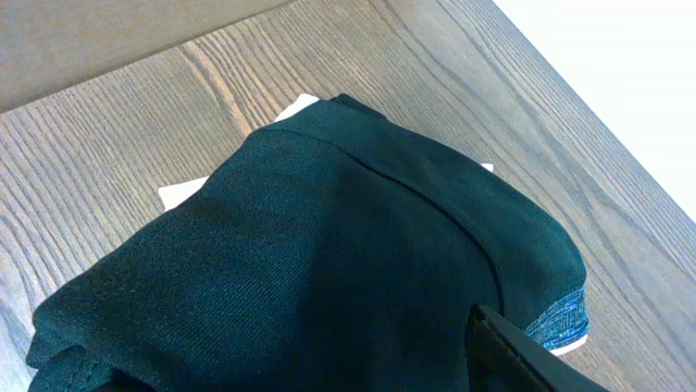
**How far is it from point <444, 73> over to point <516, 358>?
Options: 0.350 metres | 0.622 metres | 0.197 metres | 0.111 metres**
0.350 metres

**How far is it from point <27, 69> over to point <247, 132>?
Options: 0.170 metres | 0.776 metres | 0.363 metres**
0.170 metres

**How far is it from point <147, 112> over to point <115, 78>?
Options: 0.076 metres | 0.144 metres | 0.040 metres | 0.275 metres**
0.040 metres

